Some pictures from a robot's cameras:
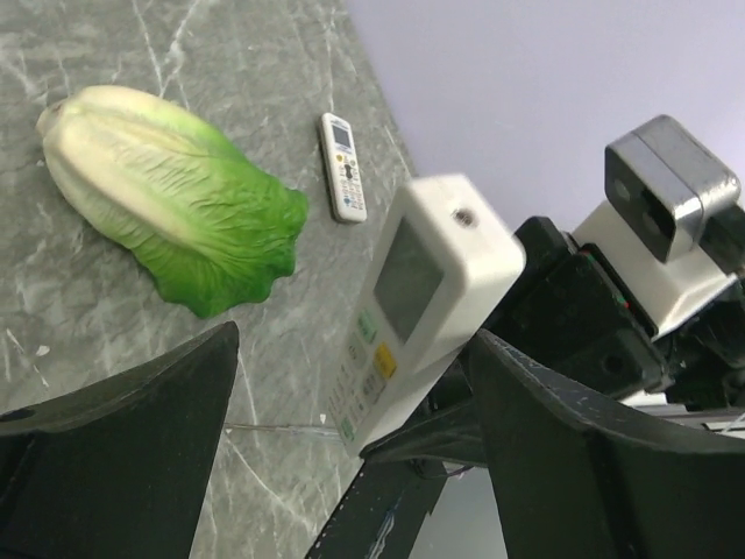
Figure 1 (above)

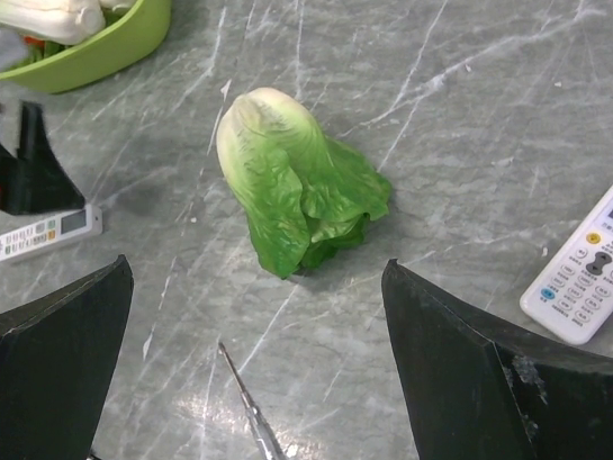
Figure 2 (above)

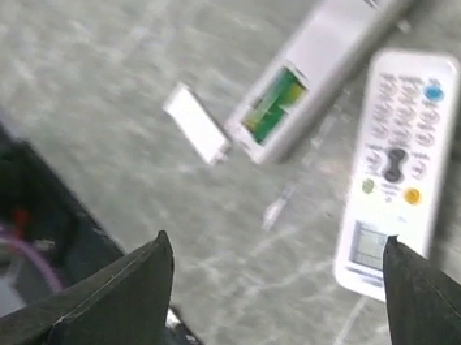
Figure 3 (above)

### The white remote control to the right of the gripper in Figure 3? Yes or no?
yes

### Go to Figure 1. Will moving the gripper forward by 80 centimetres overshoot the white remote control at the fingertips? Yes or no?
yes

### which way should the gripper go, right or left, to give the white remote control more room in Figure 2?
right

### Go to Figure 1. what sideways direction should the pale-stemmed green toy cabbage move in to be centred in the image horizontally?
right

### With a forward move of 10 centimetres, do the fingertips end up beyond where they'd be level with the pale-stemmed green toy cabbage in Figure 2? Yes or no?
no

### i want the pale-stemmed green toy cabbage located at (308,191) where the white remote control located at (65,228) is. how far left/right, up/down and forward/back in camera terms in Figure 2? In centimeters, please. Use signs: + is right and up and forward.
[-26.9, -3.3, +18.2]

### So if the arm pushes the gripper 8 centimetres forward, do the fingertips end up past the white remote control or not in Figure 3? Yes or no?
no

